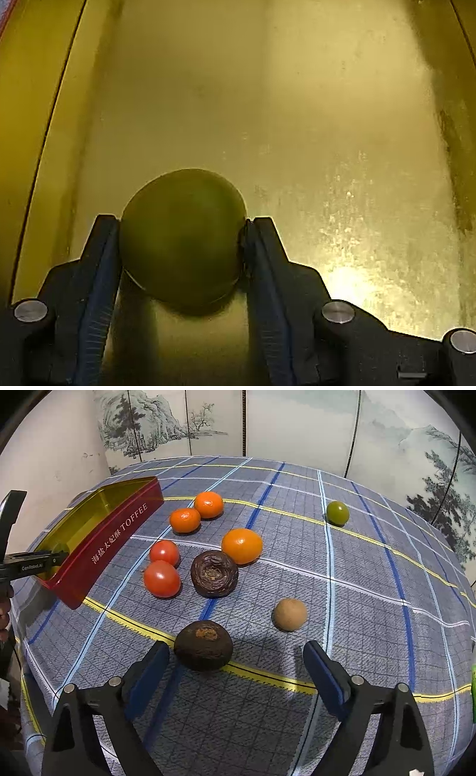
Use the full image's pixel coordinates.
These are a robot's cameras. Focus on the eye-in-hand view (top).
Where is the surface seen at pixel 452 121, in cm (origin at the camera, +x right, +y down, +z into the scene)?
(8.6, -2.5, 15.8)

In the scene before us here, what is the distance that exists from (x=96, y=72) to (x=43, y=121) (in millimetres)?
32

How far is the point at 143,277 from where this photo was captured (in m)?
0.110

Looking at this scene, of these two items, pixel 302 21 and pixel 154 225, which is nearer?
pixel 154 225

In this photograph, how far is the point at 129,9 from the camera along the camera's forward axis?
17.6 centimetres

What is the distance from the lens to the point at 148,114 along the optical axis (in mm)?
157

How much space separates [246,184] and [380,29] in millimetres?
94

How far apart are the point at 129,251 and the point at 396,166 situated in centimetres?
9.7

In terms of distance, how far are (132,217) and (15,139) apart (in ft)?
0.163

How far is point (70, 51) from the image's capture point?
0.534 feet

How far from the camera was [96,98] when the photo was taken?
0.517 ft

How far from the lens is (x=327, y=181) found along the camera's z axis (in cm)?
14.9

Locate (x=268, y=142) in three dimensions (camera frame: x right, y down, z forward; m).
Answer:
(0.011, -0.018, 0.153)

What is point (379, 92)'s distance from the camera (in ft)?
0.533

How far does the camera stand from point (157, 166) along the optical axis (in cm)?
14.9

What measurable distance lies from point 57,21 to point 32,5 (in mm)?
23

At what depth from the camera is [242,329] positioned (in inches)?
5.11

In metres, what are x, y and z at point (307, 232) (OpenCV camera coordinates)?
(0.023, 0.013, 0.142)

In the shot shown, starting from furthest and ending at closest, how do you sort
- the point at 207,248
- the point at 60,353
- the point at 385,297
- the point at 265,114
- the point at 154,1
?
the point at 154,1
the point at 265,114
the point at 385,297
the point at 207,248
the point at 60,353

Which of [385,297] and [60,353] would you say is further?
[385,297]

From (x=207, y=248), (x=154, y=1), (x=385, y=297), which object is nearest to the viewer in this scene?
(x=207, y=248)

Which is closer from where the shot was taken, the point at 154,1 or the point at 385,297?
the point at 385,297

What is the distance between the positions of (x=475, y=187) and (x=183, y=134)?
11.1 cm
